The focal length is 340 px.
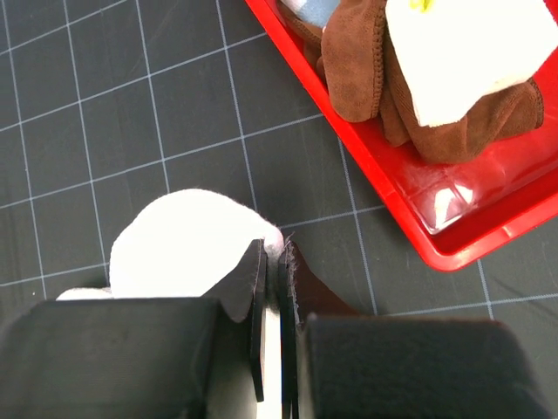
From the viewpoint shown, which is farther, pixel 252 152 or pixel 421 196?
pixel 252 152

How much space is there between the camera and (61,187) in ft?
1.48

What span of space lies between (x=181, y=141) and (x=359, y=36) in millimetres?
250

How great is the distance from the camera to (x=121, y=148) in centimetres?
42.7

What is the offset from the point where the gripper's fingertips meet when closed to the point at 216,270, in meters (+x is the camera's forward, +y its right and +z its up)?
(0.040, -0.032, -0.016)

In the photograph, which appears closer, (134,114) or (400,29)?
(400,29)

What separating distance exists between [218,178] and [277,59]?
14.7cm

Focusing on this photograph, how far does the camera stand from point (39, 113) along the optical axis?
0.46m

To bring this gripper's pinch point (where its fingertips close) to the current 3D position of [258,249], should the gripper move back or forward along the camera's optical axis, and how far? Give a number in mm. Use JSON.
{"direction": "back", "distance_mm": 19}

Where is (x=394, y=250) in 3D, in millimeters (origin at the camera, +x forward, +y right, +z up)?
(340, 114, -41)

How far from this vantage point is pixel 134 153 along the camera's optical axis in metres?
0.42

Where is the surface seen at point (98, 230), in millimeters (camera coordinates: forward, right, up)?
(433, -232, -28)

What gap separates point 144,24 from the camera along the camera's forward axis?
0.42 meters

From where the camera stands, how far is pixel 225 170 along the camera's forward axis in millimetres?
389

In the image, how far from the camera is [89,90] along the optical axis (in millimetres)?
442

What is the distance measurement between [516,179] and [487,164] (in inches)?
1.09

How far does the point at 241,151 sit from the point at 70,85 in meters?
0.27

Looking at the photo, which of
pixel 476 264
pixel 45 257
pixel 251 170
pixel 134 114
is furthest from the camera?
pixel 45 257

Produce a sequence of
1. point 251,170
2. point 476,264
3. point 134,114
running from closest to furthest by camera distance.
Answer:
point 476,264
point 251,170
point 134,114

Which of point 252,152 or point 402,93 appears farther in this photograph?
point 252,152

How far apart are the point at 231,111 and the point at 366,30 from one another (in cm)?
20.2

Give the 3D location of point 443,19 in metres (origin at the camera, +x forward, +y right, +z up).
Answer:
(0.205, 0.099, 0.115)

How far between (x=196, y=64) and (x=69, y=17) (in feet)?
0.69

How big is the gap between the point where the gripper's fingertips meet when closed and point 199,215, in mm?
60

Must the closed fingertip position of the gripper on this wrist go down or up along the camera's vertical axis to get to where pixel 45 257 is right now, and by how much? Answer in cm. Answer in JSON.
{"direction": "down", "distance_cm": 4.6}

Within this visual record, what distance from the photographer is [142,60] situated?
16.61 inches

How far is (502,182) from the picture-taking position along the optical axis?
0.31 metres
